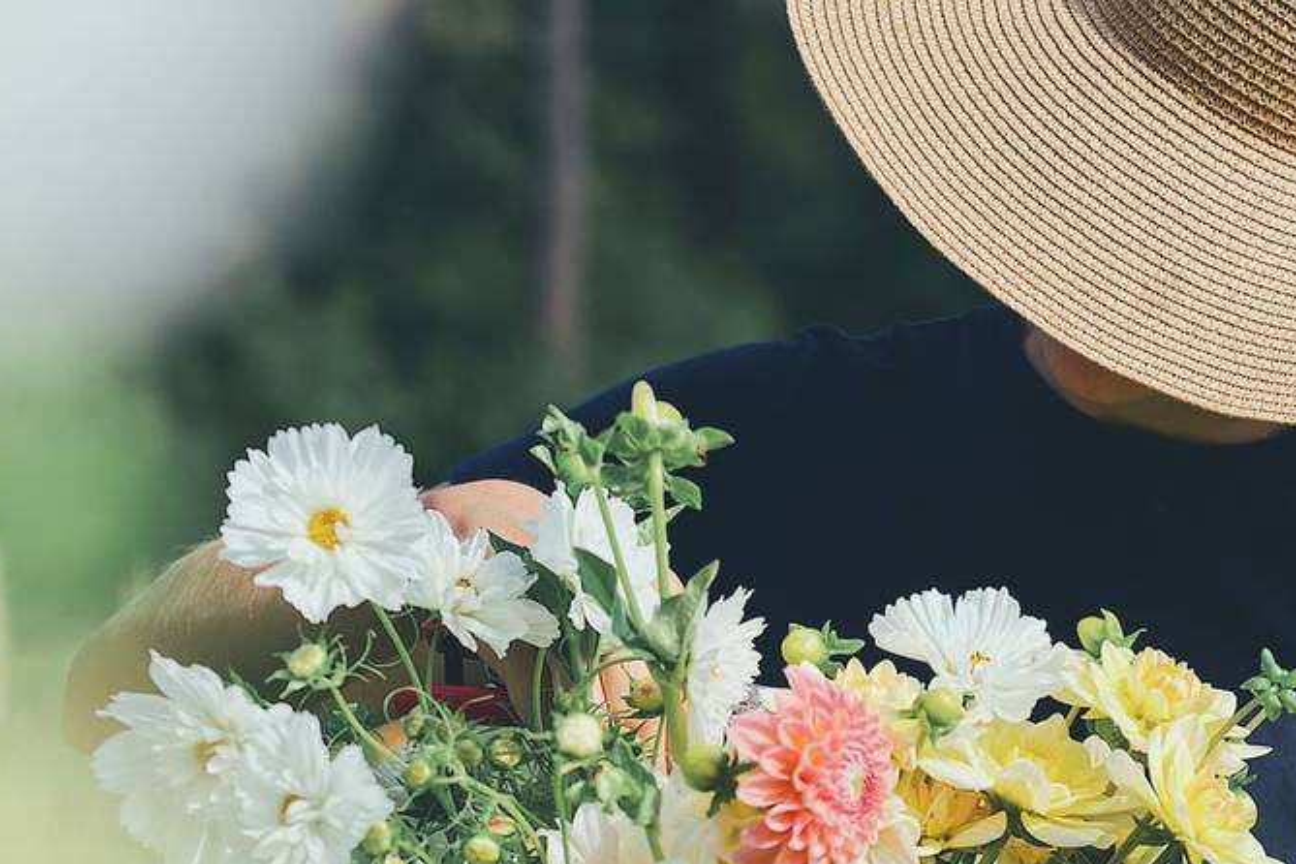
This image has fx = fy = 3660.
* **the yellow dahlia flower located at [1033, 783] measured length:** 0.09 m.
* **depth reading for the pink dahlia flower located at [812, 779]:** 1.38 m.
